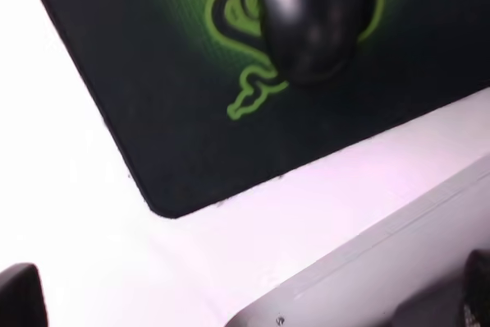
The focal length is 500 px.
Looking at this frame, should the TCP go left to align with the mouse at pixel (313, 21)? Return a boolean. False
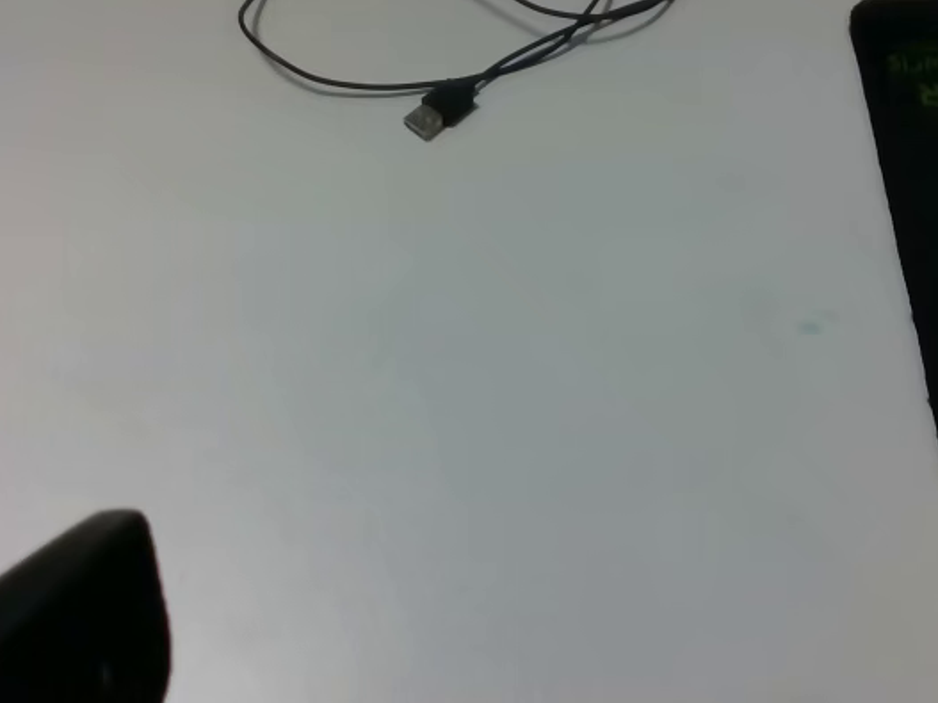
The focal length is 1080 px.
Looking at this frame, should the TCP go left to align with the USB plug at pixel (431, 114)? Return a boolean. True
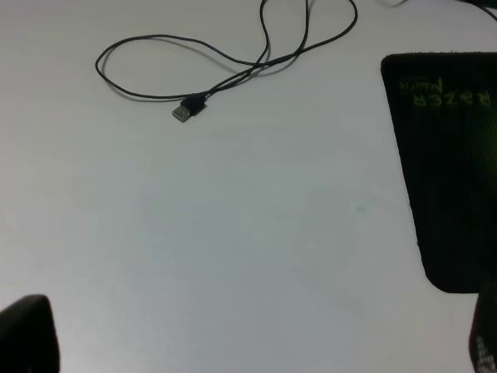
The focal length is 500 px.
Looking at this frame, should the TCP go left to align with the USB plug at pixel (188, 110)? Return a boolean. True
